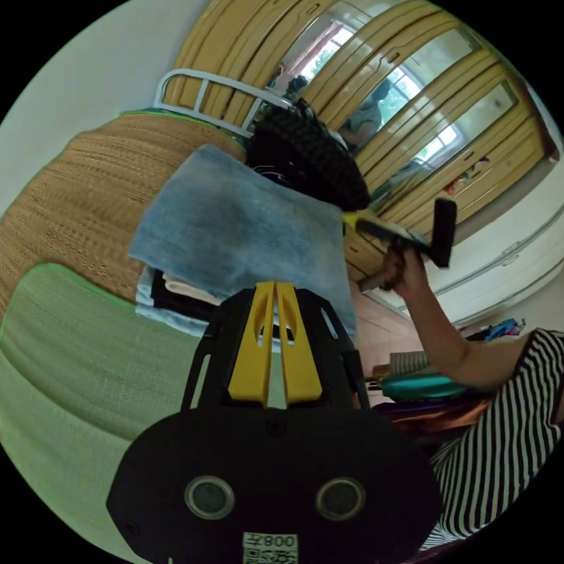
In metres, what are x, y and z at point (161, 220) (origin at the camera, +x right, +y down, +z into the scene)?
(-0.164, -0.086, 0.210)

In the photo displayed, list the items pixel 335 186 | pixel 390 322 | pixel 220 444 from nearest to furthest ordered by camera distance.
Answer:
pixel 220 444 < pixel 335 186 < pixel 390 322

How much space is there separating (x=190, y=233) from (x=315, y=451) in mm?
266

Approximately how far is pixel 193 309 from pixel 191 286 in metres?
0.045

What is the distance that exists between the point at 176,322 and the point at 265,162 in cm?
53.5

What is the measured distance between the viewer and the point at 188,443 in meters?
0.037

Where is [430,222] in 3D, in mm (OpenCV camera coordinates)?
(1066, -439, 1020)

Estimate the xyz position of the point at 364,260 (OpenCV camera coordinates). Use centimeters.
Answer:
(72.8, -19.3, 151.2)

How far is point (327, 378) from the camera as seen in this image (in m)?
0.066

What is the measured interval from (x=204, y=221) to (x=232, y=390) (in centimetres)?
25.2

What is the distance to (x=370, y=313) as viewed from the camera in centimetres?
172.5

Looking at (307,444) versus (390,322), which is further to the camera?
(390,322)

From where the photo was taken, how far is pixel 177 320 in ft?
0.893

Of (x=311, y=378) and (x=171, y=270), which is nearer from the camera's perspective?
(x=311, y=378)

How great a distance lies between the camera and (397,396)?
728 millimetres

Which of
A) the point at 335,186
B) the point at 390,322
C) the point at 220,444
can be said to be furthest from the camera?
the point at 390,322

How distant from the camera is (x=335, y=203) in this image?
1.833 ft

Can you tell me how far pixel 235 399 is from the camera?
5.9 cm

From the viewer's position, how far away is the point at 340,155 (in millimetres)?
457

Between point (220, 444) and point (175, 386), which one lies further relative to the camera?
point (175, 386)

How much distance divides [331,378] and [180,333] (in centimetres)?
30.1

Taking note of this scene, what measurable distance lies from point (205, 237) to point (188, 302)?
97mm

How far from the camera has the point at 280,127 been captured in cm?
42.1
